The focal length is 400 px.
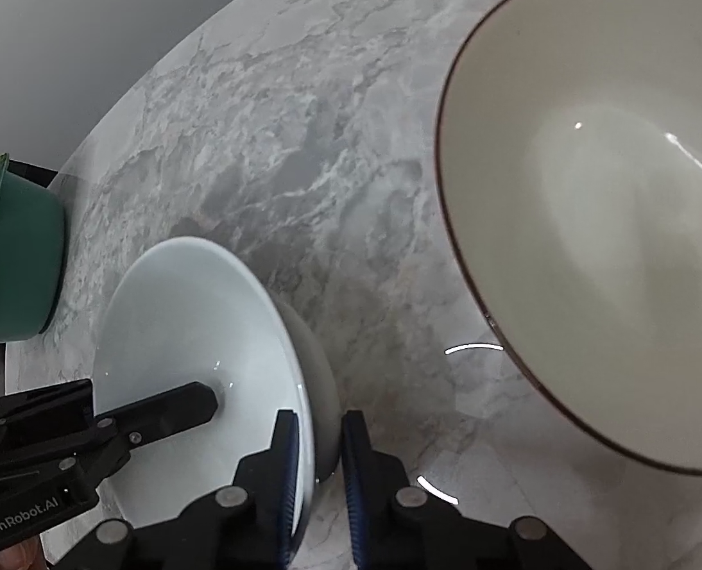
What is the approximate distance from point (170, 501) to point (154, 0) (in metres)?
0.673

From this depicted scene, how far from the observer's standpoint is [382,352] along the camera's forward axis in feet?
0.452

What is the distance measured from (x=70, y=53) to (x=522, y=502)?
31.70 inches

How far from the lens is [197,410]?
0.501 ft

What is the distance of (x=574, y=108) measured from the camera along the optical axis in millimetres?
111

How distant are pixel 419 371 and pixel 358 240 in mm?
54

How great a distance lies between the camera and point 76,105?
58.1 cm

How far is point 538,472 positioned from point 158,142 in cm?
29.0

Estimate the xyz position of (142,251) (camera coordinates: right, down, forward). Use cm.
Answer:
(-13.6, -2.4, 23.1)

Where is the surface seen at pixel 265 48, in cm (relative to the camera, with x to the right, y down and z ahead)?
(-4.7, -14.3, 20.0)

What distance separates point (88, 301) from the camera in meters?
0.268

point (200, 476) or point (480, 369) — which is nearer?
point (480, 369)

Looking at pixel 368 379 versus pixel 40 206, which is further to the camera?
pixel 40 206

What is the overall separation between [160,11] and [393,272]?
2.095ft

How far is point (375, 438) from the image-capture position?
0.133m

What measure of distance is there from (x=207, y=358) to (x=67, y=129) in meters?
0.798

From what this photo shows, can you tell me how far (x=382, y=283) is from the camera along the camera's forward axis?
142 mm

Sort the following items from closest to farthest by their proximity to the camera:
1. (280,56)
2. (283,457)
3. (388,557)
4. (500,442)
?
(388,557) → (283,457) → (500,442) → (280,56)

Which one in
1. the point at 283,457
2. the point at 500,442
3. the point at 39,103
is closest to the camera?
the point at 283,457

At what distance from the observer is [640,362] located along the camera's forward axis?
93 mm

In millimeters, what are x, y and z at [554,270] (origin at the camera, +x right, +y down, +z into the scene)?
(62, -6, 109)

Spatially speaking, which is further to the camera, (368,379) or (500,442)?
(368,379)

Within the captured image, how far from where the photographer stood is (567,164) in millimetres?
114
